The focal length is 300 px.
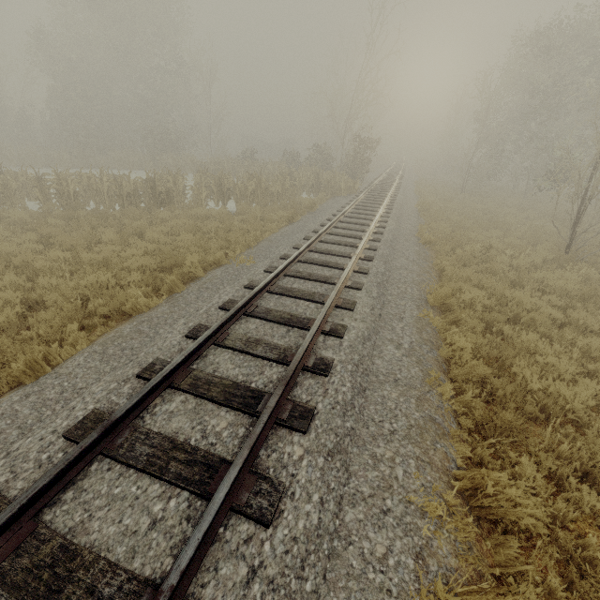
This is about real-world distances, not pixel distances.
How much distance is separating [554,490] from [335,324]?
3.59m

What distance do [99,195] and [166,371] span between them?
562 inches

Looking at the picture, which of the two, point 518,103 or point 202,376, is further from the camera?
point 518,103

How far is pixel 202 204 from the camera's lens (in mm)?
15016

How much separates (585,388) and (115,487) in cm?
679

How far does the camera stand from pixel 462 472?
3.54 m

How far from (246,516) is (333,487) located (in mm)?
922

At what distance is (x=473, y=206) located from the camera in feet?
60.6

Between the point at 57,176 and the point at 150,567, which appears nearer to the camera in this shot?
the point at 150,567

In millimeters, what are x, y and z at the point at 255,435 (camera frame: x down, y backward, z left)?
(1459, -3230, 480)

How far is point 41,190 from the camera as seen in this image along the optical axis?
1299cm

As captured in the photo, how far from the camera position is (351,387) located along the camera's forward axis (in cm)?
432

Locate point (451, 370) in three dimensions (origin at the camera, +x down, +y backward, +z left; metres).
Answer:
(1.21, -5.11, -2.58)

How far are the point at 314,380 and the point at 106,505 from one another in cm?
265

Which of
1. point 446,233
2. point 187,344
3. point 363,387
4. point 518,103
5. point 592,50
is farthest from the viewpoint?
point 518,103

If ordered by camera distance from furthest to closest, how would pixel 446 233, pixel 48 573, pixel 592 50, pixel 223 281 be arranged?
pixel 592 50 > pixel 446 233 > pixel 223 281 > pixel 48 573

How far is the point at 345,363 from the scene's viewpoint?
4.73 meters

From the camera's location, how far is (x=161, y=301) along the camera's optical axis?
671 cm

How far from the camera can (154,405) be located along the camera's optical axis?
149 inches

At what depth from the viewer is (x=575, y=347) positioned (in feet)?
20.3

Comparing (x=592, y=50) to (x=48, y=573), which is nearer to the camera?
(x=48, y=573)
